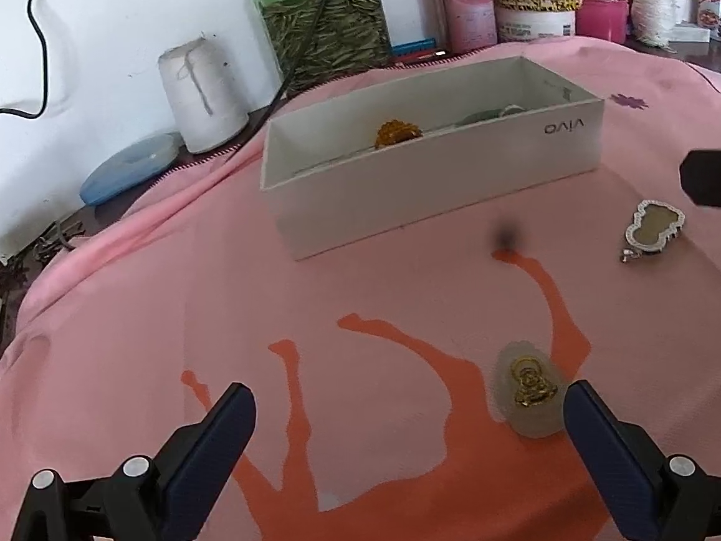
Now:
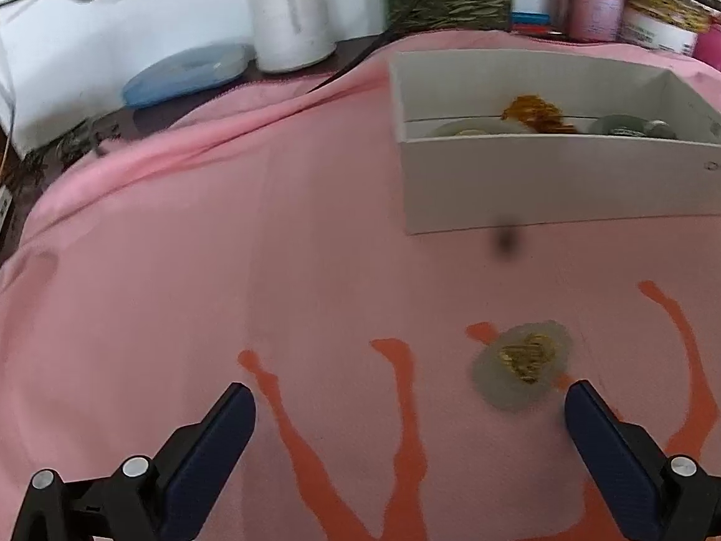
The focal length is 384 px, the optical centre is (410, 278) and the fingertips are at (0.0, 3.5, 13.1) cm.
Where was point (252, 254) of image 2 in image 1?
[187, 302]
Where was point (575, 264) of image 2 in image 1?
[434, 250]
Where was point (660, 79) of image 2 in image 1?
[516, 67]
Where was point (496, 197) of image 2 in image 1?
[358, 212]
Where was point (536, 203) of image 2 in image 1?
[390, 209]
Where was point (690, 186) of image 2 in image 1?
[543, 152]
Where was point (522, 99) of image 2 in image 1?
[386, 126]
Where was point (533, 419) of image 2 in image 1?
[396, 378]
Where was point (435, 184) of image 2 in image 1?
[298, 216]
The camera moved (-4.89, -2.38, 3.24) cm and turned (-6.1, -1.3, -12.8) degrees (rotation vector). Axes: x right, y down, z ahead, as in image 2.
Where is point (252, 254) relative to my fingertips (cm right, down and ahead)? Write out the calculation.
In image 1: (187, 302)
Lens distortion: too large to triangulate
Estimated depth ≈ 16.0 cm
Right of the camera ≈ -7.0 cm
Down from the camera ≈ -1.1 cm
Offset = (right, down, depth) - fingertips = (-7.0, -1.1, 16.0) - (0.0, 3.5, 13.1) = (-7.0, -4.6, 2.9) cm
Would the fingertips close on that exact spot? no
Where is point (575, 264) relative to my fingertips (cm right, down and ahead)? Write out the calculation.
In image 1: (434, 250)
Lens distortion: too large to triangulate
Estimated depth ≈ 14.8 cm
Right of the camera ≈ 6.8 cm
Down from the camera ≈ -0.6 cm
Offset = (right, down, depth) - fingertips = (6.8, -0.6, 14.8) - (0.0, 3.5, 13.1) = (6.8, -4.1, 1.7) cm
Would the fingertips close on that exact spot? no
